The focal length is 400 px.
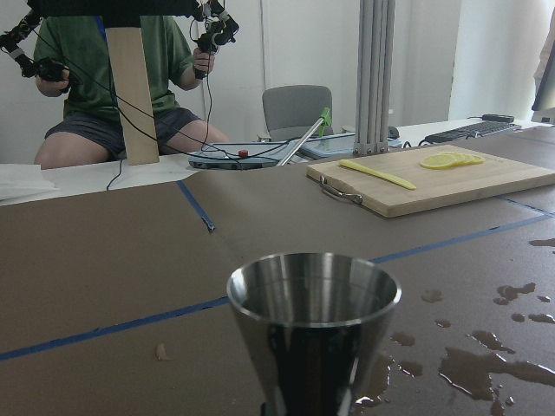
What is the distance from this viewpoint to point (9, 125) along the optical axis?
217.0 centimetres

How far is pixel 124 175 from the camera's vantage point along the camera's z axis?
1.151 metres

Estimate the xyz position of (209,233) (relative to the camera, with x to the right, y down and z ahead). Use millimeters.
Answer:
(-84, 28, 493)

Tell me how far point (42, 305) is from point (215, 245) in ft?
0.585

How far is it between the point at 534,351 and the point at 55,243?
493mm

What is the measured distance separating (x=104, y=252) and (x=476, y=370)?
382 mm

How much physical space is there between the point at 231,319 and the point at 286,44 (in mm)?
2632

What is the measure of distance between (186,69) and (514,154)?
51.93 inches

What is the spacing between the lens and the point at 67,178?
1143 millimetres

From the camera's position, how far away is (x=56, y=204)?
0.613 meters

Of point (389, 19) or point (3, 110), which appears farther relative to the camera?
point (3, 110)

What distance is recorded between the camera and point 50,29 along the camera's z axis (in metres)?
1.490

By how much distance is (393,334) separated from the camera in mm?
306

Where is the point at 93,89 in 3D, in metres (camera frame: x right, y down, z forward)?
(-0.700, -0.458, 1.527)

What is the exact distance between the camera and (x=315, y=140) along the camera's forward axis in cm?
133.9

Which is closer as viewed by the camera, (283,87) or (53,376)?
(53,376)

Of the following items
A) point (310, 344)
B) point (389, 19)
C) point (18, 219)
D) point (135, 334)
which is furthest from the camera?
point (389, 19)

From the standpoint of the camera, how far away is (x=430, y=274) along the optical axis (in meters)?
0.387

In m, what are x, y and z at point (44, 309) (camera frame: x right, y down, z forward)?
(-0.205, 0.087, 0.353)

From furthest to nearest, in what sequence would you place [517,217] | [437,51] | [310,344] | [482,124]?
[437,51]
[482,124]
[517,217]
[310,344]

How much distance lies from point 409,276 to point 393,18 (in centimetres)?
55.8

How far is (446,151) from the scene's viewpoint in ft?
2.546

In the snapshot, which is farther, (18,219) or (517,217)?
(18,219)
